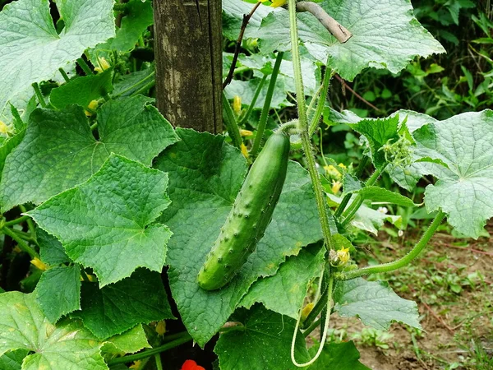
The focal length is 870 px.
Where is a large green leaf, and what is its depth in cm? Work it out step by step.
Location: (205, 219)
Edges: (203, 344), (223, 137)
Apparent size = √((223 − 203)² + (344 − 137)²) = 208 px
True size ≈ 19.1 cm
Depth = focal length × true size ÷ apparent size = 870 × 19.1 ÷ 208 = 79.9 cm
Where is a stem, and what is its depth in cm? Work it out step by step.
Location: (267, 104)
Edges: (254, 156), (281, 52)
Apparent size = √((281 − 254)² + (156 − 52)²) = 107 px
True size ≈ 11.3 cm
Depth = focal length × true size ÷ apparent size = 870 × 11.3 ÷ 107 = 91.9 cm
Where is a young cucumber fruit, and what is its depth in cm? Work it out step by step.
Location: (248, 215)
Edges: (210, 289), (286, 136)
Apparent size = √((286 − 210)² + (289 − 136)²) = 171 px
True size ≈ 14.4 cm
Depth = focal length × true size ÷ apparent size = 870 × 14.4 ÷ 171 = 73.3 cm
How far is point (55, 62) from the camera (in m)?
0.725
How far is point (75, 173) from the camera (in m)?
0.806
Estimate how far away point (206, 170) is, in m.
0.819
